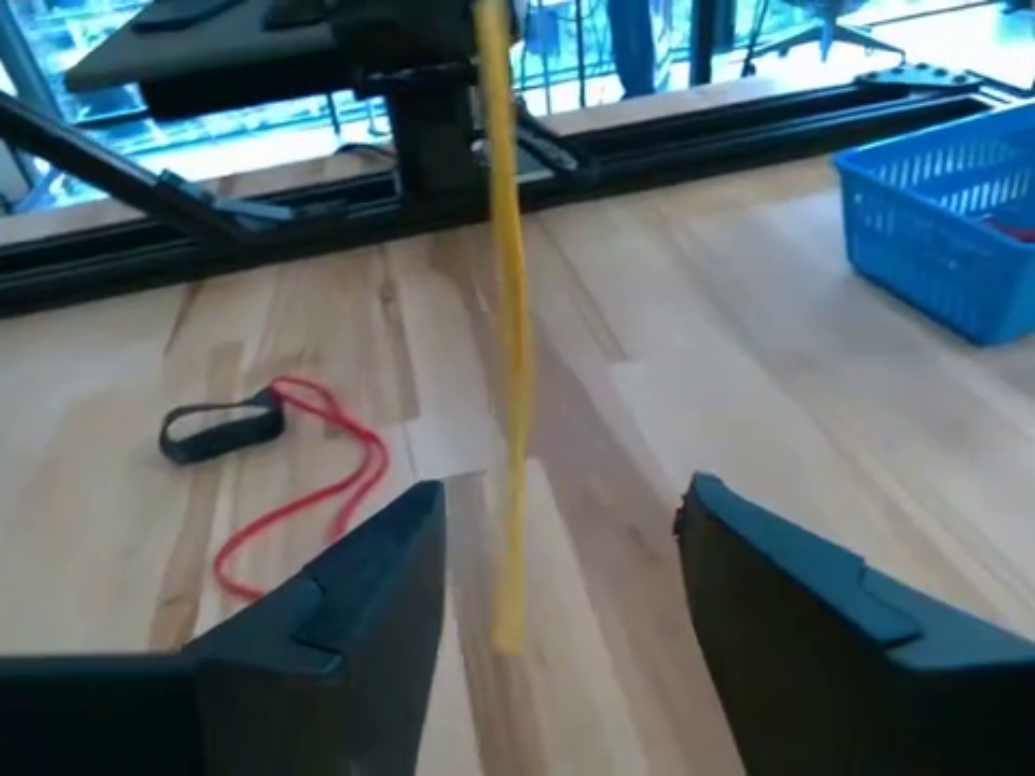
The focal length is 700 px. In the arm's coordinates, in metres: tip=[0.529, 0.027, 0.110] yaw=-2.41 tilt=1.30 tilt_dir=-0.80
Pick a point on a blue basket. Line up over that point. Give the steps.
Blue basket: pixel (1001, 169)
Going straight down, the gripper lands: below the picture
Gap right in the picture ~ 0.249 m
Gap up in the picture ~ 0.295 m
Picture right, in the arm's axes = (cos(yaw), sin(yaw)) = (cos(-2.41), sin(-2.41)) = (-0.744, -0.668)
Picture up, in the arm's axes = (-sin(yaw), cos(yaw)) = (0.668, -0.744)
Move = gap right * picture right + gap up * picture up = 0.249 * (-0.744, -0.668) + 0.295 * (0.668, -0.744) = (0.012, -0.386) m
New position = tip + move = (0.529, 0.027) + (0.012, -0.386) = (0.541, -0.359) m
Distance to move = sqrt(0.012**2 + (-0.386)**2) = 0.386 m
Lined up already (within 0.02 m)? 0.386 >= 0.02, so no
